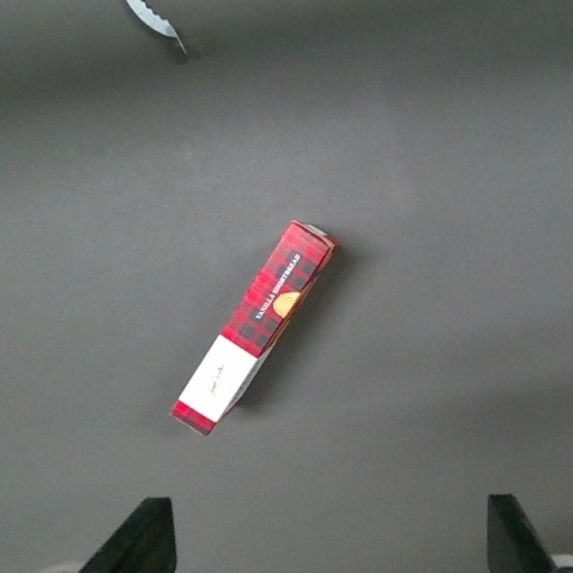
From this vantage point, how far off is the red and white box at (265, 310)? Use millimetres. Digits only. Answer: 456
